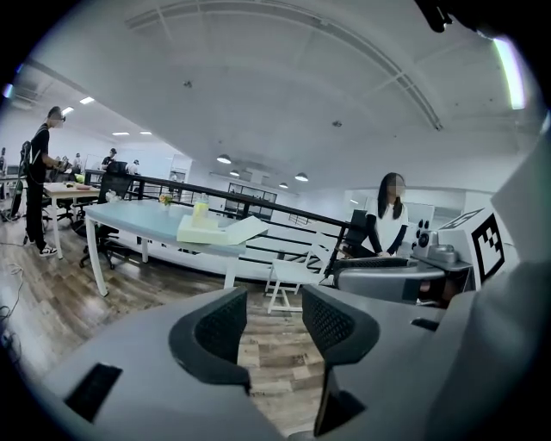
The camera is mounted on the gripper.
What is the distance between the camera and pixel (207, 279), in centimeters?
138 centimeters
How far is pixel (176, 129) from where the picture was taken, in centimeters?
271 centimeters
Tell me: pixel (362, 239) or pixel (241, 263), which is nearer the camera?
Pixel (362, 239)
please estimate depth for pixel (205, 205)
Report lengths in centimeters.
93 centimeters
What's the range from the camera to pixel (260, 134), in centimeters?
402 centimeters
